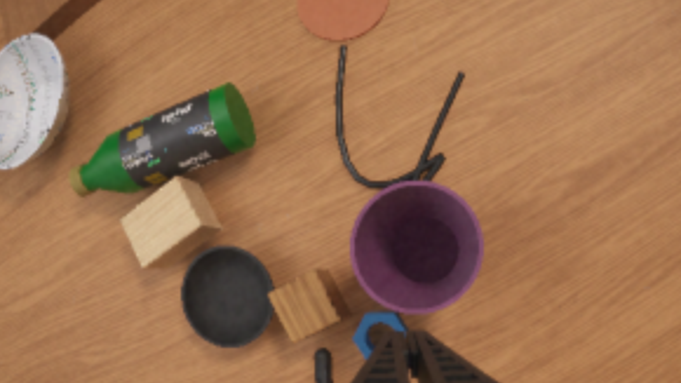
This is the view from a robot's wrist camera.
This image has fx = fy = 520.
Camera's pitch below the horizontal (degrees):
75 deg
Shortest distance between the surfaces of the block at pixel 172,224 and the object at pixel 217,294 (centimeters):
1.4 cm
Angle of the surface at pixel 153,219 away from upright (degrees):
90 deg
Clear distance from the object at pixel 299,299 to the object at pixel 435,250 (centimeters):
4.2 cm
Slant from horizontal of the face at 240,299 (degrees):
0 deg
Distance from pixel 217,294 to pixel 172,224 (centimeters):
7.4 cm
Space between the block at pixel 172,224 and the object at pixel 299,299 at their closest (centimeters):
7.9 cm
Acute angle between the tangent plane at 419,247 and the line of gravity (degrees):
90 deg
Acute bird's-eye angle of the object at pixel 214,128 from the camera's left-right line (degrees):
17 deg
